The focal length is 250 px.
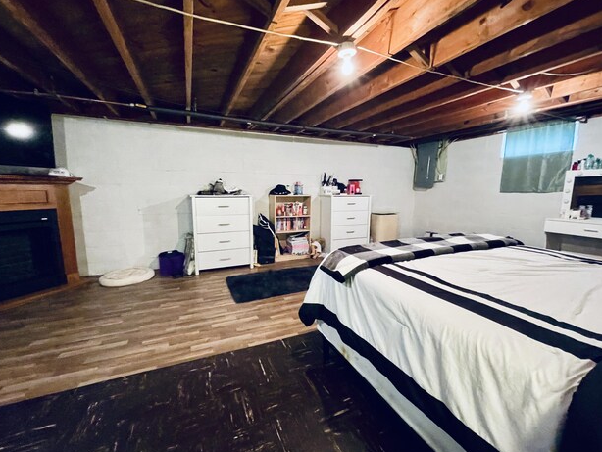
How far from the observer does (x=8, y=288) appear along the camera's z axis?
2514 mm

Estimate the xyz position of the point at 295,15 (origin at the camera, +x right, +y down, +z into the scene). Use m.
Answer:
(-0.03, -1.35, 1.64)

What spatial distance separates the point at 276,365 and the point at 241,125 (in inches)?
137

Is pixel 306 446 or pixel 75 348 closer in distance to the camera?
pixel 306 446

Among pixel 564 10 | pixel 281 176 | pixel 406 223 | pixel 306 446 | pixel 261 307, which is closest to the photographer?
pixel 306 446

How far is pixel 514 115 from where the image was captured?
3.43m

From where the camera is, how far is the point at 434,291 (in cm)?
117

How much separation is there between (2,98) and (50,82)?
1.56 ft

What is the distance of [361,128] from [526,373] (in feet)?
13.5

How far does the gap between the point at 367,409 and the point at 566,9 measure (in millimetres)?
2686

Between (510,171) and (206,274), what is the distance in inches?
188

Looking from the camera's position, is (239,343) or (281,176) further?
(281,176)

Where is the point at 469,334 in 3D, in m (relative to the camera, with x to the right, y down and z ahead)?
(0.58, 0.37, 0.87)

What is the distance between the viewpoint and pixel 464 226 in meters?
4.60

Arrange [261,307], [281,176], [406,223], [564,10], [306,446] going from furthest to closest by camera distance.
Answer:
[406,223], [281,176], [261,307], [564,10], [306,446]

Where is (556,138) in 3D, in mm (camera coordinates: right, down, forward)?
(3408, -1163, 3440)

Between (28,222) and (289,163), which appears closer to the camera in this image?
(28,222)

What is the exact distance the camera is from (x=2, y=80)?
2.52 metres

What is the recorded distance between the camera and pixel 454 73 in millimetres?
2209

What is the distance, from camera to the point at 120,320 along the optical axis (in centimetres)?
227

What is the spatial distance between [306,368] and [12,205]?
3.26 meters

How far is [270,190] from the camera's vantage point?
4294 mm

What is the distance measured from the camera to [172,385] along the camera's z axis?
1533 mm
